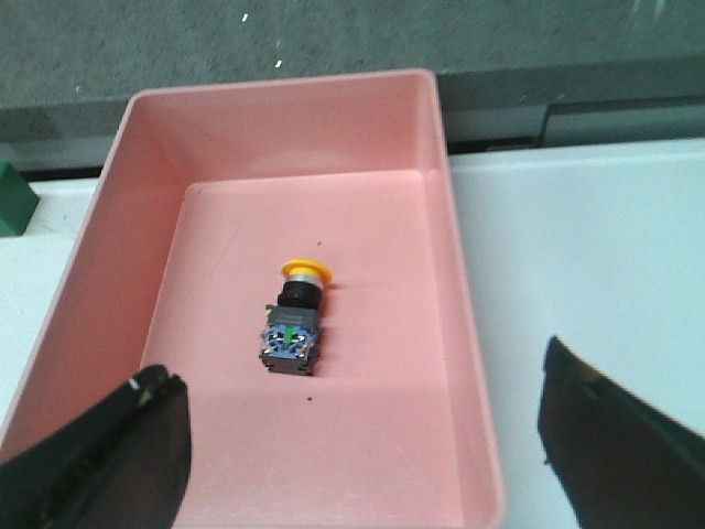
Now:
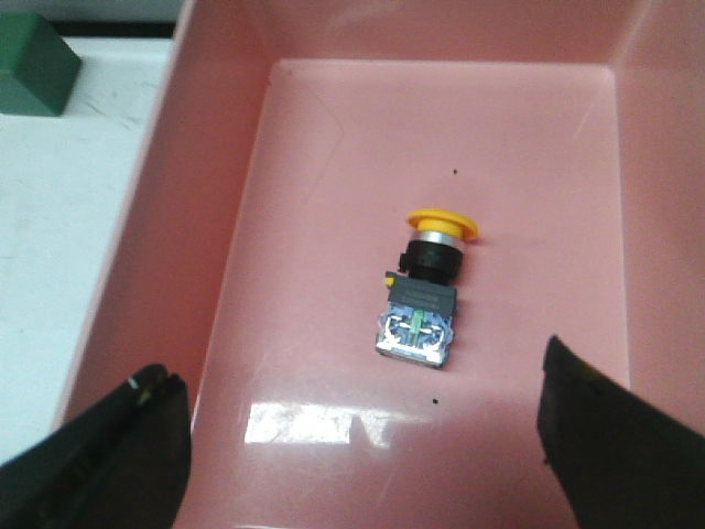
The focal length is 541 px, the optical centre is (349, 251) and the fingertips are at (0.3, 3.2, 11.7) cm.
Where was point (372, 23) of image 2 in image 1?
[255, 153]
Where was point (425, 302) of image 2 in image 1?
[293, 320]
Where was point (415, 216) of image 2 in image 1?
[286, 265]
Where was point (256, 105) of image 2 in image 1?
[173, 214]
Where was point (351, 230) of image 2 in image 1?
[246, 289]
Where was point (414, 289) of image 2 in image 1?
[286, 313]
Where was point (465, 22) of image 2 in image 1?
[317, 148]
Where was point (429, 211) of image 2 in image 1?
[294, 259]
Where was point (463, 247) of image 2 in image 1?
[321, 286]
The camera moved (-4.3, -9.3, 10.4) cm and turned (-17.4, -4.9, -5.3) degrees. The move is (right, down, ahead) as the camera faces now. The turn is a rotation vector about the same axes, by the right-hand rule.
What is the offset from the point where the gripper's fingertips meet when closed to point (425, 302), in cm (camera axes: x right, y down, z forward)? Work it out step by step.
In image 1: (293, 320)
Lens distortion: small
Corrected for the turn = (293, 320) rotated by (17.4, 4.9, 5.3) degrees = (341, 151)
Shift in y = 151 - 302 = -151 px
Pixels from centre = 151 - 251 = -100 px
Depth = (focal length × move down - pixels from centre × move ahead) / shift = (541 × (-9.3) - (-100) × 10.4) / (-151) = (-5031.3 - (-1040)) / (-151) = -3991.3 / (-151) = 26.4 cm
Right of the camera = (x - centre x) × depth / focal length = (425 - 349) × 26.4 / 541 = 3.7 cm
Down from the camera = (y - centre y) × depth / focal length = (302 - 251) × 26.4 / 541 = 2.5 cm
Offset = (right, down, depth) - fingertips = (3.7, 2.5, 26.4) - (0.3, 3.2, 11.7) = (3.4, -0.7, 14.7) cm
Between the fingers? no
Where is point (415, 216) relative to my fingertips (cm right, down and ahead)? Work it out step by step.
In image 1: (286, 265)
Lens distortion: small
Corrected for the turn = (286, 265) rotated by (17.4, 4.9, 5.3) degrees = (338, 93)
Shift in y = 93 - 216 = -123 px
Pixels from centre = 93 - 251 = -158 px
Depth = (focal length × move down - pixels from centre × move ahead) / shift = (541 × (-9.3) - (-158) × 10.4) / (-123) = (-5031.3 - (-1643.2)) / (-123) = -3388.1 / (-123) = 27.5 cm
Right of the camera = (x - centre x) × depth / focal length = (415 - 349) × 27.5 / 541 = 3.4 cm
Down from the camera = (y - centre y) × depth / focal length = (216 - 251) × 27.5 / 541 = -1.8 cm
Offset = (right, down, depth) - fingertips = (3.4, -1.8, 27.5) - (0.3, 3.2, 11.7) = (3.1, -5.0, 15.8) cm
Between the fingers? no
